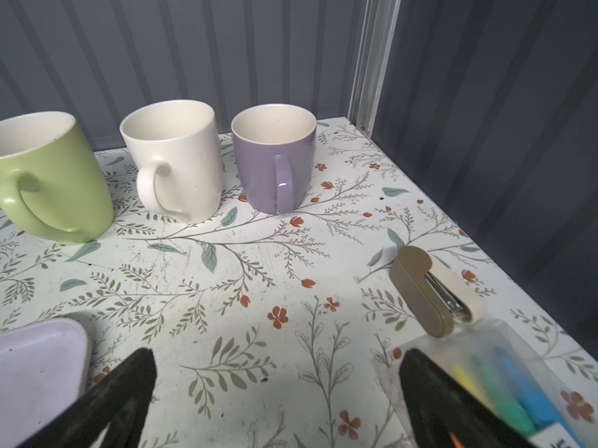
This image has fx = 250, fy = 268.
1. Could you work out how far sideways the hand must move to line up with the white mug at [168, 131]?
Approximately 113 mm to the left.
2. After a 20 mm push forward along its pointing axis, is the end effector still shy of the lilac plastic tray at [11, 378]?
yep
3. Is the yellow-green mug at [30, 157] leftward or rightward of the gripper?
I'm going with left.
4. How big is the gap between the gripper tips and the lilac mug at [274, 129]?
Estimated at 250 mm.
5. to point at the lilac plastic tray how must the gripper move in left right and up down
You'd go 184 mm to the left and 84 mm down.
6. What's the vertical misalignment between the gripper heading and the yellow-green mug at [30, 157], seen in the wrist cam?
Nudge it 40 mm up.
